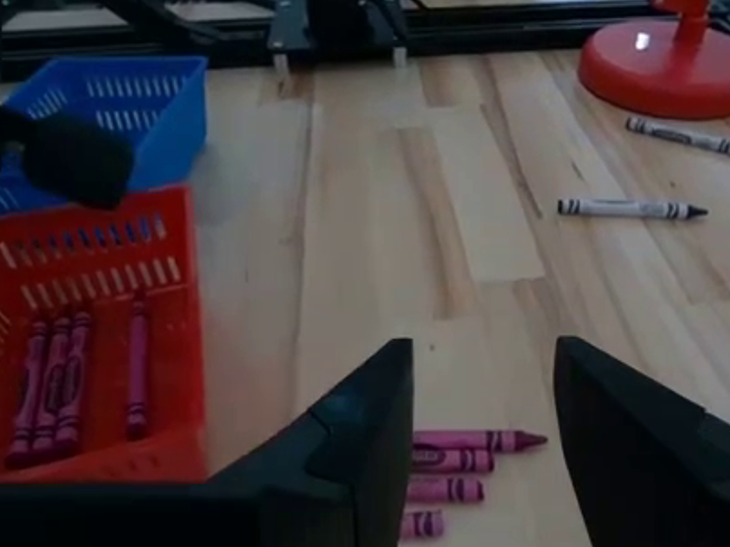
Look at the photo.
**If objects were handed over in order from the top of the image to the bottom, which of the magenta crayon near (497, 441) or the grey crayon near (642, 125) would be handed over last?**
the magenta crayon

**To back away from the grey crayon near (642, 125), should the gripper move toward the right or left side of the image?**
left

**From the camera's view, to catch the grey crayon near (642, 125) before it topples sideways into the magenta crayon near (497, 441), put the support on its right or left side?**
left

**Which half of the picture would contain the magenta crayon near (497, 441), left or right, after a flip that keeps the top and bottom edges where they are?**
left

